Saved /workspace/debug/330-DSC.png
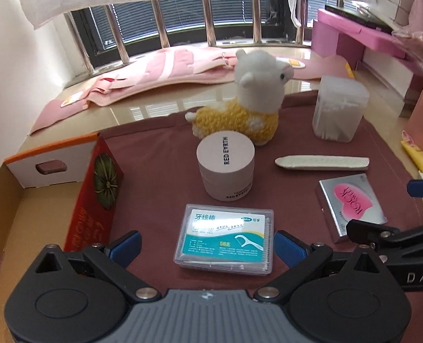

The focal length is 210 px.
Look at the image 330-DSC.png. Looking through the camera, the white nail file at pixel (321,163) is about 218 millimetres away.
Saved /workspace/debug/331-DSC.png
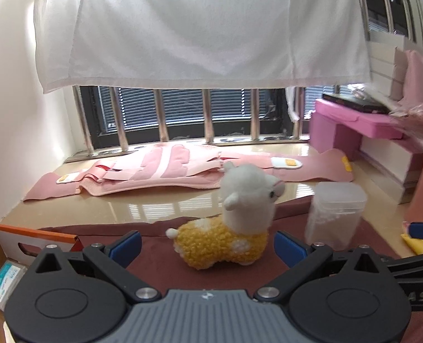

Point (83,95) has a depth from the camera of 603 millimetres.
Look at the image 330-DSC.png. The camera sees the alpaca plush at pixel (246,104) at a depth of 216 millimetres.
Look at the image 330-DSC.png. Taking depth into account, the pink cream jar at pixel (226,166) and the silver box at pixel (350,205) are 133 millimetres apart.
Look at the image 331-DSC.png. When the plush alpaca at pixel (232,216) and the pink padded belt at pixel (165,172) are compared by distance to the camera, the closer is the plush alpaca.
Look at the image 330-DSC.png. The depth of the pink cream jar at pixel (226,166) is 184 millimetres.
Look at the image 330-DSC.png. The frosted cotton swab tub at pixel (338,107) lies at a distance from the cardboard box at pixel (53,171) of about 395 millimetres.
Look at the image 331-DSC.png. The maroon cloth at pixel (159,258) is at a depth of 236 millimetres.
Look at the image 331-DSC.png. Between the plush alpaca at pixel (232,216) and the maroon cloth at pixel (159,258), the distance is 113 millimetres.
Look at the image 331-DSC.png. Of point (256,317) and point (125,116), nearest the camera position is point (256,317).
